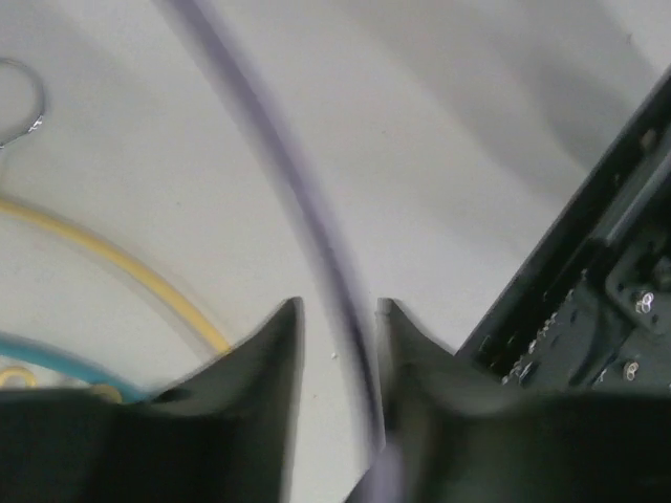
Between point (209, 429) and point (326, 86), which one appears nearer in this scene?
point (209, 429)

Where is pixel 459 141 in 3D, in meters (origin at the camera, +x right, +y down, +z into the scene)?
(0.087, -0.077, 0.314)

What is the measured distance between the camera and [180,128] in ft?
0.932

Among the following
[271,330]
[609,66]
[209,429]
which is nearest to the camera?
[209,429]

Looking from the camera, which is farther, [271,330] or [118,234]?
[118,234]

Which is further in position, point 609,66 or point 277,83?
point 609,66

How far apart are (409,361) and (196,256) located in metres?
0.221

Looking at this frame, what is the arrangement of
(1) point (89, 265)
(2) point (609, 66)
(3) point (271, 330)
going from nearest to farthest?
(3) point (271, 330) < (1) point (89, 265) < (2) point (609, 66)

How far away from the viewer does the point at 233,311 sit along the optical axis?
29.4 cm

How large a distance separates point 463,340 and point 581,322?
9.3 centimetres

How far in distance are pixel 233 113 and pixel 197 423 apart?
0.868ft

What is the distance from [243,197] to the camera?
0.292 metres

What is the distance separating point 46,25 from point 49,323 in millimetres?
178

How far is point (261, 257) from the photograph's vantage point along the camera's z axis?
295 millimetres

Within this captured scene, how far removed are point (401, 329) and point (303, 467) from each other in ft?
0.764

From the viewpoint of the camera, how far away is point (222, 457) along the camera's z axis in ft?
0.201

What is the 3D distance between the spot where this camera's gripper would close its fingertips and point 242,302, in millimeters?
159

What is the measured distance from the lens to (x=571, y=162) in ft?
1.081

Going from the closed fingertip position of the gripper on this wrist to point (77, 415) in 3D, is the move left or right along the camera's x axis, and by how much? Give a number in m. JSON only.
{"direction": "left", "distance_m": 0.022}

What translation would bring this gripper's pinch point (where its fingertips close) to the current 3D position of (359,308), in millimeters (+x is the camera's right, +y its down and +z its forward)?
(14, 21, 158)

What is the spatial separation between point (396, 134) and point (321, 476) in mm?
240

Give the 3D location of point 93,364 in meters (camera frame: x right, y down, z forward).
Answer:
(-0.150, 0.070, 0.281)

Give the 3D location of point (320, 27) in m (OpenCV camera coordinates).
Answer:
(-0.010, -0.147, 0.295)

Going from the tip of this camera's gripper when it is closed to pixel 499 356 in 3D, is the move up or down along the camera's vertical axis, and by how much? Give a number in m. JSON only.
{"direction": "down", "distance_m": 0.059}

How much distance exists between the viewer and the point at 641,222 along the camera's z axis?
33.1 cm

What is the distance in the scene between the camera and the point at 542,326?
329 millimetres

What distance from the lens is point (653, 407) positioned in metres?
0.033
